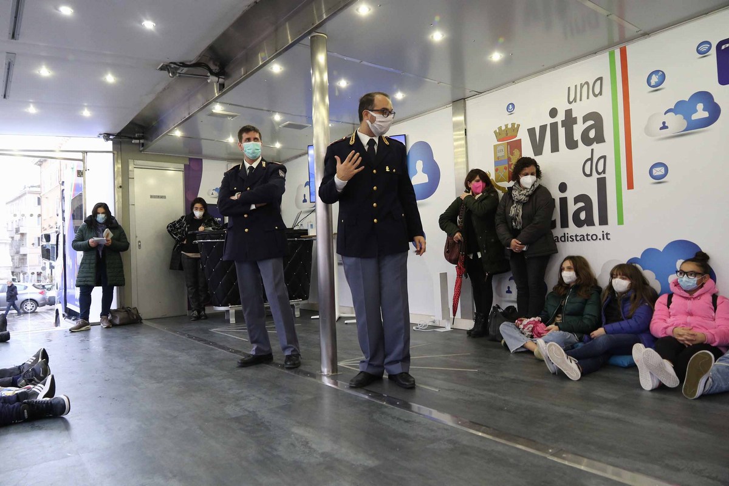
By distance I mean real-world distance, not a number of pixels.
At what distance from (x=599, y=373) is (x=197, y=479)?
2586 mm

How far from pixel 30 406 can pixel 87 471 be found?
87cm

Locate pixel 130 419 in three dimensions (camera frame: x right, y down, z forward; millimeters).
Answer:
(-1191, 897, 2428)

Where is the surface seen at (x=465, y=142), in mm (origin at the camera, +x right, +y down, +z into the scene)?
(1109, -1109, 5266)

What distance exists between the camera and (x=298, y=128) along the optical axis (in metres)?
6.52

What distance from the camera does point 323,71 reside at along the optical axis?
339 cm

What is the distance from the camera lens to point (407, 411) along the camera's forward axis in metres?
2.34

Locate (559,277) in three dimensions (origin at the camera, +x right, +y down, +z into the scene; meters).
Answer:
(1.70, 0.30, 4.14)

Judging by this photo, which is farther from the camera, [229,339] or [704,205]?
[229,339]

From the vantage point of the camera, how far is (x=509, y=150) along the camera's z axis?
4867 mm

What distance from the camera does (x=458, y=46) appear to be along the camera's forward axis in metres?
4.07

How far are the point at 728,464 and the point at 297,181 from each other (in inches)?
278

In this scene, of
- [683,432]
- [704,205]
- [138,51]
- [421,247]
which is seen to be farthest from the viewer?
[138,51]

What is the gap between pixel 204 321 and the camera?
6656 mm

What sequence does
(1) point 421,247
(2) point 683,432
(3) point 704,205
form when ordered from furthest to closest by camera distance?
(3) point 704,205 → (1) point 421,247 → (2) point 683,432

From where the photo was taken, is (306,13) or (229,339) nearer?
(306,13)

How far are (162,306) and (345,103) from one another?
14.4 ft

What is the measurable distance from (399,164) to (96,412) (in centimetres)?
220

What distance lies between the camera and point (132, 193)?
7.32 meters

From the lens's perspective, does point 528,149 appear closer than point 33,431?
No

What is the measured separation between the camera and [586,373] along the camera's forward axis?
3.11m

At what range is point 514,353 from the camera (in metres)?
3.81

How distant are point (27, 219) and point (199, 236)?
2.75m
